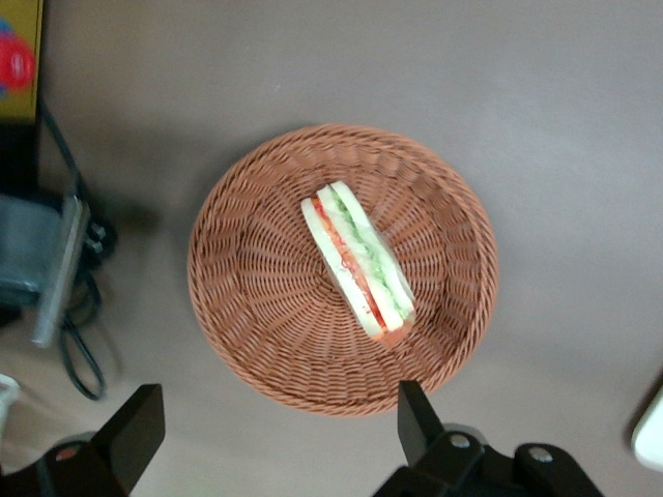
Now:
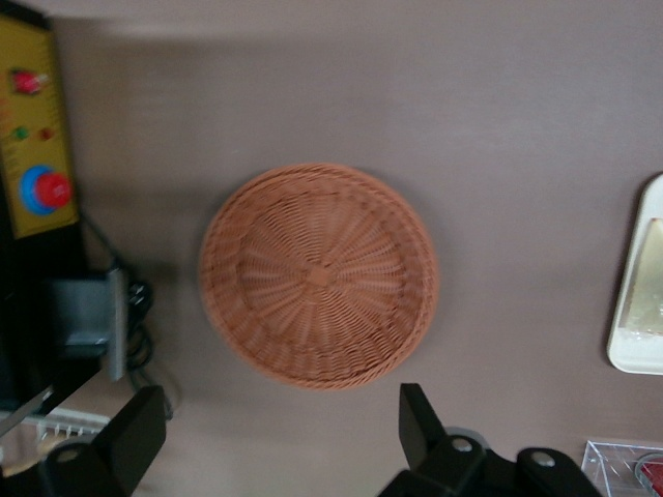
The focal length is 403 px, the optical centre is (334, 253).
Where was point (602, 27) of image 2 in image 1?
out of view
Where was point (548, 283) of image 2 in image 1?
[597, 347]
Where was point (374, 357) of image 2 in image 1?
[380, 387]
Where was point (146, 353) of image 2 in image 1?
[88, 313]
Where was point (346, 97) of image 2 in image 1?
[441, 61]
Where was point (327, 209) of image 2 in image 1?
[376, 195]
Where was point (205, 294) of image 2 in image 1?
[192, 261]
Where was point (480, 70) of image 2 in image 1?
[612, 77]
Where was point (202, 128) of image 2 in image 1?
[242, 44]
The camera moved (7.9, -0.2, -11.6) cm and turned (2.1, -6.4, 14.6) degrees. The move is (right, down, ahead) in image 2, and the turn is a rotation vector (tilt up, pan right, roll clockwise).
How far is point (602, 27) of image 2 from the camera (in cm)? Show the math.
Match in image 1: out of view, so can't triangulate
Estimated depth: about 44.0 cm
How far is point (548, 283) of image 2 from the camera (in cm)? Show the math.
Match in image 1: (597, 347)
Lens distortion: small
Without the rotation = (597, 347) rotated by (-2.1, 6.4, -14.6) degrees = (688, 289)
Disparity in x = 688 - 548 = 140 px
Pixels from centre = 688 - 334 = 354 px
Depth = (focal length * move right - pixels from centre * move ahead) / disparity = (403 * 7.9 - 354 * (-11.6)) / 140 = (3183.7 - (-4106.4)) / 140 = 7290.1 / 140 = 52.1 cm
